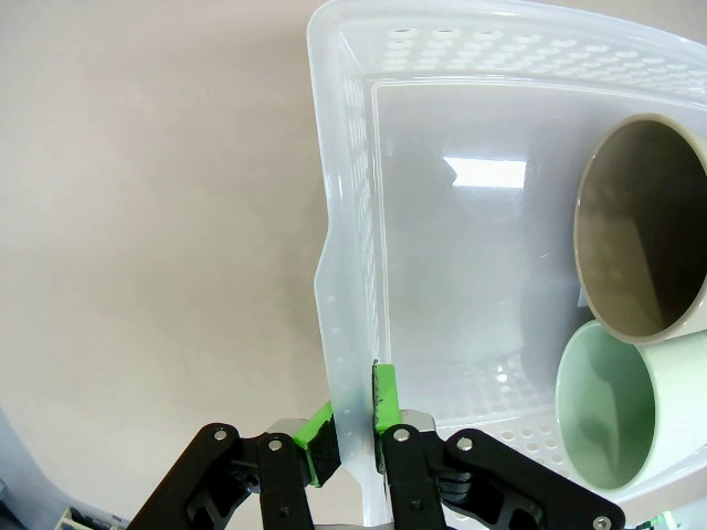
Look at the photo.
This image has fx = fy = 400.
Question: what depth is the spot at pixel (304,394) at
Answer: The spot at pixel (304,394) sits about 23.1 cm away.

